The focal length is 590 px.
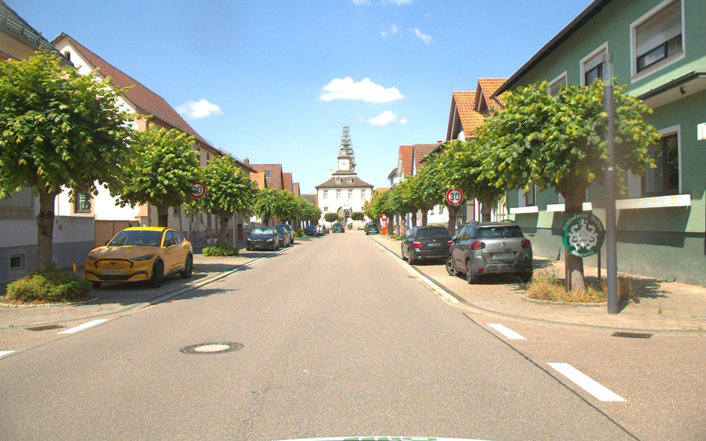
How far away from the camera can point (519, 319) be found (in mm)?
10368

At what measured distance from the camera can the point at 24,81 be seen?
11561mm

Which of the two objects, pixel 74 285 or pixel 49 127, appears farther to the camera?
pixel 74 285

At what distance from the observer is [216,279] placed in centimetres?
1912

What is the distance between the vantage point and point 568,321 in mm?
10081

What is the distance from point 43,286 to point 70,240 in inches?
385

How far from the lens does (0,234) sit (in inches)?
674

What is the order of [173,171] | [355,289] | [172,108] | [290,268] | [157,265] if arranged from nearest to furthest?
[355,289] → [157,265] → [173,171] → [290,268] → [172,108]

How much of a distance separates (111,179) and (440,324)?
9.00m

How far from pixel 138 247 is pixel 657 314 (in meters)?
12.8

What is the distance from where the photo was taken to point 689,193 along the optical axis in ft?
45.0

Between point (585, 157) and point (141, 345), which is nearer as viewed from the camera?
point (141, 345)

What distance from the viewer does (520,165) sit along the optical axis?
12207 mm

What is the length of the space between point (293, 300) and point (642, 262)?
9793 mm

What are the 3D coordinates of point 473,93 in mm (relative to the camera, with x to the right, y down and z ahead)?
(7903, -8092, 40847)

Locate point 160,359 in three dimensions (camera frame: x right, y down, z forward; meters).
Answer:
(-2.30, 1.58, 6.88)

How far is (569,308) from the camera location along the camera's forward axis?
11460mm

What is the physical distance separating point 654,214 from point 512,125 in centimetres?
550

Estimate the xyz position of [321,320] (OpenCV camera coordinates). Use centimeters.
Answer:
(-61, 160, 968)

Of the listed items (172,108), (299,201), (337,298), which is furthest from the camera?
(299,201)

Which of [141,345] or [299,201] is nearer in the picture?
[141,345]

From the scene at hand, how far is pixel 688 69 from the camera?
1395 centimetres

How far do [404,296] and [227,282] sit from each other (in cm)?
692
